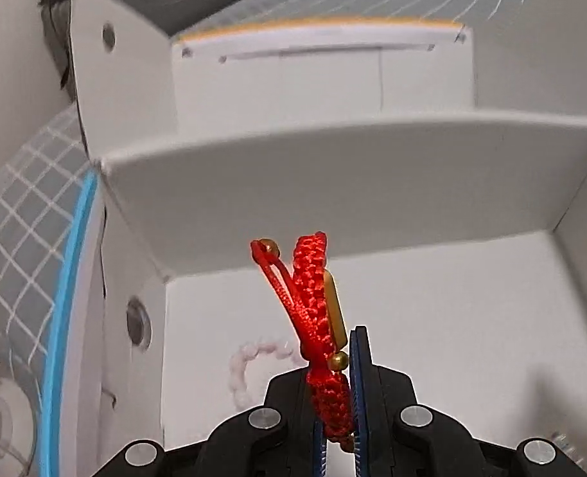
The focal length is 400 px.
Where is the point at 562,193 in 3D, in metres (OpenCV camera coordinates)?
(0.205, -0.036, 0.251)

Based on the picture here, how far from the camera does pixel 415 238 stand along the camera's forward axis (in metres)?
0.284

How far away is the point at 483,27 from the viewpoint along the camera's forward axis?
1.190 feet

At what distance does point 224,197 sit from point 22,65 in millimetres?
783

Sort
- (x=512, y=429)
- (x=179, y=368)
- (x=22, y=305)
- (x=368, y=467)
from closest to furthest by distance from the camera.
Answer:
(x=368, y=467)
(x=512, y=429)
(x=179, y=368)
(x=22, y=305)

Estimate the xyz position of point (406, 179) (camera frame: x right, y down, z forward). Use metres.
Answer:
(0.069, -0.036, 0.234)

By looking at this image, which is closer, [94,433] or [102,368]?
[94,433]

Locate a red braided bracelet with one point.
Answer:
(312, 303)

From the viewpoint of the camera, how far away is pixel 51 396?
0.417 feet

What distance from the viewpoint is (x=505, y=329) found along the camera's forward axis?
246 millimetres

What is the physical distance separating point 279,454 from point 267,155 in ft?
0.550

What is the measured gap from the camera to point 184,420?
0.755 ft

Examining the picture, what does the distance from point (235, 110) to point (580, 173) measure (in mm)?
337

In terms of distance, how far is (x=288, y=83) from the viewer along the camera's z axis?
403 millimetres

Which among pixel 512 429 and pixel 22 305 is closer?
pixel 512 429

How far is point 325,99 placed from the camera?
408 millimetres

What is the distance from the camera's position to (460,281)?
10.78 inches

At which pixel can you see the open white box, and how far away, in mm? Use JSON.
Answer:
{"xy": [360, 188], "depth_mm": 238}

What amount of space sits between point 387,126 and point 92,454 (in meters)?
0.219
